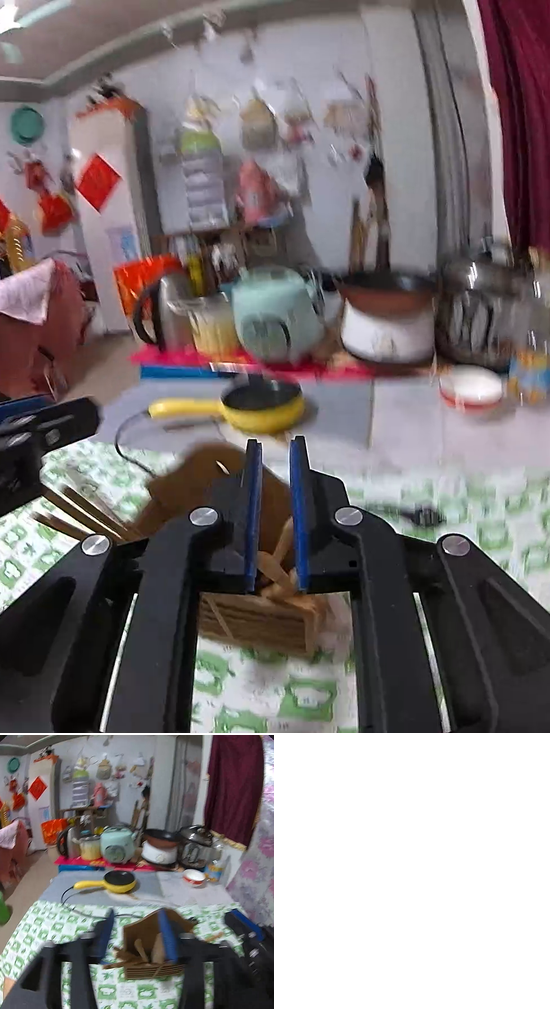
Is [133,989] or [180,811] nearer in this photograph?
[133,989]

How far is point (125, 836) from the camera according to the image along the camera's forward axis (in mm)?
723

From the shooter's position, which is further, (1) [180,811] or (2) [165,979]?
(1) [180,811]

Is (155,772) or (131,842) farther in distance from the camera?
(155,772)

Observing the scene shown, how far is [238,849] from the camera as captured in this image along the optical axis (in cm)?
59.5

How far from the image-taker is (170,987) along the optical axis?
0.214 m

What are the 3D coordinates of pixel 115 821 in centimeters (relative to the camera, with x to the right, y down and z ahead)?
(-38.4, -91.4, 217.0)

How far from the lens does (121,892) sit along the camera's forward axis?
0.561 m

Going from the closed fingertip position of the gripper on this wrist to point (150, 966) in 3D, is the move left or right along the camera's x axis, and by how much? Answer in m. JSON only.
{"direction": "right", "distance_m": 0.024}

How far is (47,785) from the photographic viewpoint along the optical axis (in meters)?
1.344

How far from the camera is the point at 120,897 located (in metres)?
0.542

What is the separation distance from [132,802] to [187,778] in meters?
1.065

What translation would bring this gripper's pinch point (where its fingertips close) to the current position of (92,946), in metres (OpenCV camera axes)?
(-0.030, 0.007, -0.057)

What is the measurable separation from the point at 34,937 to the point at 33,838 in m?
2.445

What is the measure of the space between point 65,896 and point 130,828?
547 mm

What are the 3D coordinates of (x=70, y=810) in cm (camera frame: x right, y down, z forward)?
(-101.2, -94.8, 162.1)

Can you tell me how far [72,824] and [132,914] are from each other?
186.2 cm

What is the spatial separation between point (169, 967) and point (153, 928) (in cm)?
9.8

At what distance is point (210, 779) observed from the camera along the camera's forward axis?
676mm

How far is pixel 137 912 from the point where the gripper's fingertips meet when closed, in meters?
0.345

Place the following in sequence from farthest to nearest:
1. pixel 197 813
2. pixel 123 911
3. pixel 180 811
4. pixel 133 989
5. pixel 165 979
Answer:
pixel 180 811
pixel 197 813
pixel 123 911
pixel 165 979
pixel 133 989

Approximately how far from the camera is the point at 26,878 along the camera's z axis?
1.305 metres

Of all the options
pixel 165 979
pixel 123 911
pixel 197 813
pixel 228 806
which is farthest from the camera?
pixel 197 813

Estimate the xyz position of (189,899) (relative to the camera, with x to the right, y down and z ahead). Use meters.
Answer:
(0.238, 0.123, 0.546)

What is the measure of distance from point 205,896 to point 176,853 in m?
0.359

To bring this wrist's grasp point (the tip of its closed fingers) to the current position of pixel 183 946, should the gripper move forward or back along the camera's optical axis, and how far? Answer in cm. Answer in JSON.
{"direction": "back", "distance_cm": 6.3}

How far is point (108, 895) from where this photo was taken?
0.547 metres
